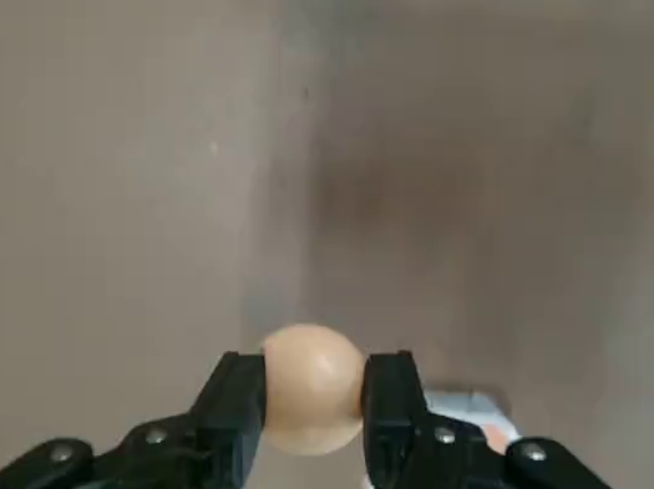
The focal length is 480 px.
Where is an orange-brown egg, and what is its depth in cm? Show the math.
Pixel: (310, 386)
Edge pixels: (313, 324), (313, 456)
Span in the image = 456 - 324 = 132 px
Physical span ~ 3.5 cm
Distance = focal length * physical span / span in the image = 480 * 3.5 / 132 = 12.7 cm
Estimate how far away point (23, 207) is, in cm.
30.2
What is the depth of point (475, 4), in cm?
30.5
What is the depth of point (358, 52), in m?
0.30
